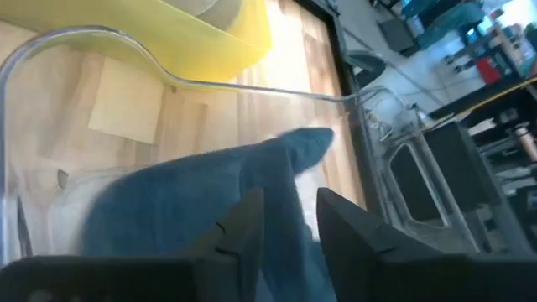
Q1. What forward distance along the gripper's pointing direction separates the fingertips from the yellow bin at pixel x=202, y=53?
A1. around 0.124 meters

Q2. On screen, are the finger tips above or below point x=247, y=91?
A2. below

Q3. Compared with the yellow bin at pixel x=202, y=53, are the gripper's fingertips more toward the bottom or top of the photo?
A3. bottom

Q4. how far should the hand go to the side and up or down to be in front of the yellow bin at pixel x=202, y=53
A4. 0.060 meters left and 0.053 meters up

